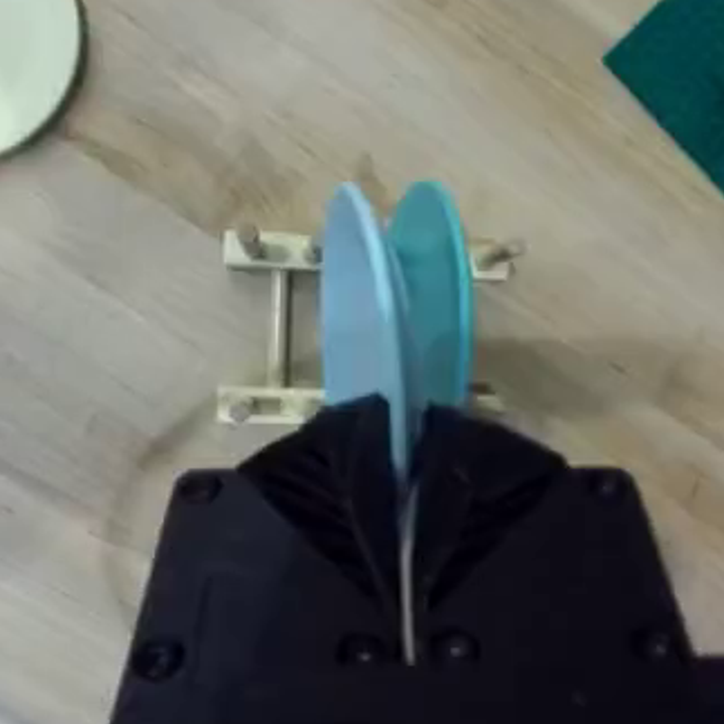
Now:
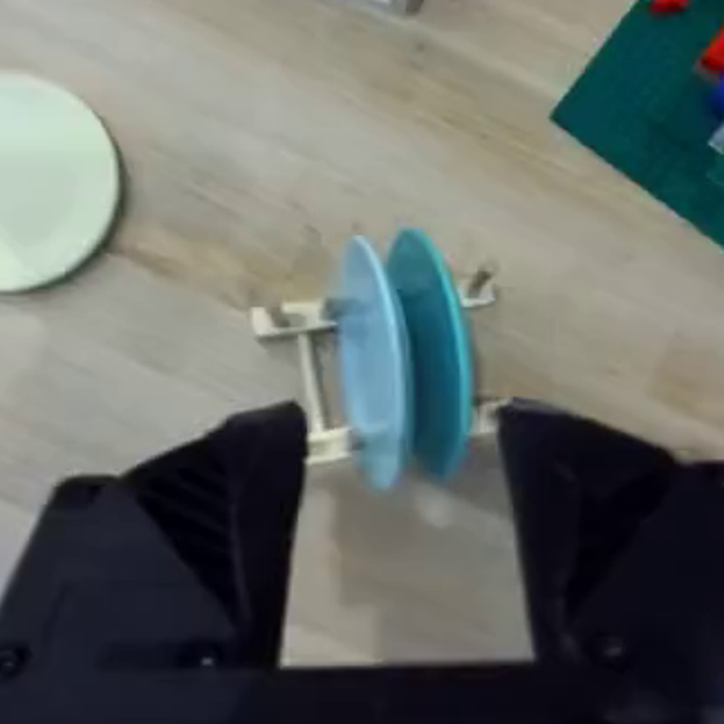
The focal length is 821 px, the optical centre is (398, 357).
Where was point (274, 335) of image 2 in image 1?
[243, 266]
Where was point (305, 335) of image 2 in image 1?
[282, 272]
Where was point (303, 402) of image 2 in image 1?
[268, 349]
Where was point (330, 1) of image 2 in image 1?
out of view
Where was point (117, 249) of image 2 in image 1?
[66, 134]
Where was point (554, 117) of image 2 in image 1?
[608, 59]
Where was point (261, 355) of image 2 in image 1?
[224, 287]
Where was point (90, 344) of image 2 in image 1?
[22, 243]
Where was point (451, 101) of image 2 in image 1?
[492, 20]
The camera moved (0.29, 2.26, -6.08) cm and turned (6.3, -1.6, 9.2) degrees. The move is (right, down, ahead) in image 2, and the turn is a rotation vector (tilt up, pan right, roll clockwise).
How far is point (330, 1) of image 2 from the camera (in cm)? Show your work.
Match in image 1: out of view, so can't triangulate
Depth by eye ~ 45.6 cm
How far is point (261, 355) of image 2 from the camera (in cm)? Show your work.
Match in image 1: (224, 287)
Lens distortion: small
Corrected for the turn = (224, 287) rotated by (-6.3, 1.6, -9.2) degrees = (246, 404)
Shift in y = 404 - 355 = 49 px
Pixels from centre = 404 - 357 = 47 px
Depth = (focal length * move down - pixels from centre * move ahead) / shift = (821 * 2.26 - 47 * (-6.08)) / 49 = (1855.46 - (-285.76)) / 49 = 2141.22 / 49 = 43.7 cm
